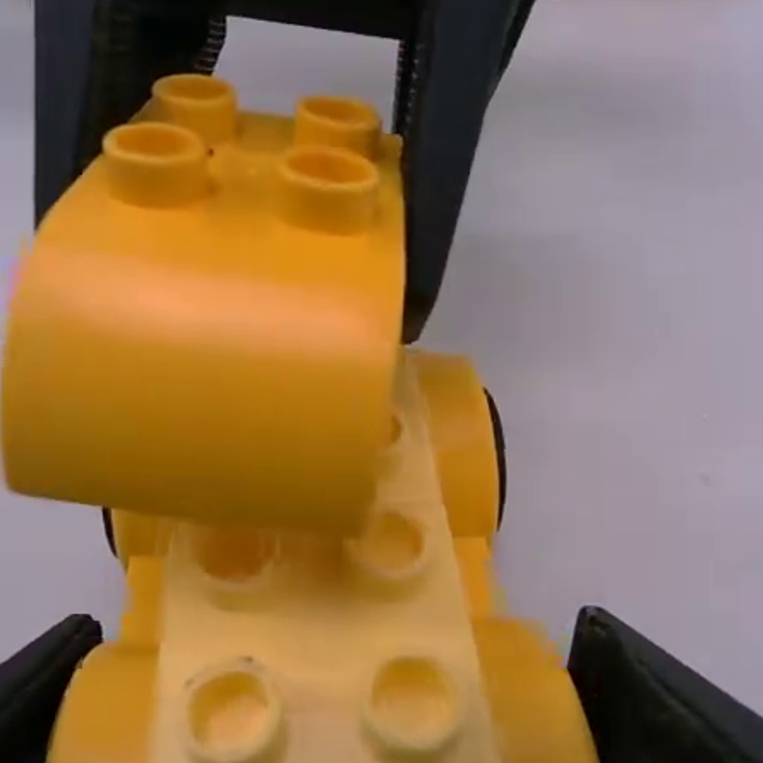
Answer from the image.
The breadth of the yellow plastic block at x=201, y=359 is about 3.1 centimeters.
The z-distance from the camera to the yellow plastic block at x=201, y=359 is 5.4 centimeters.
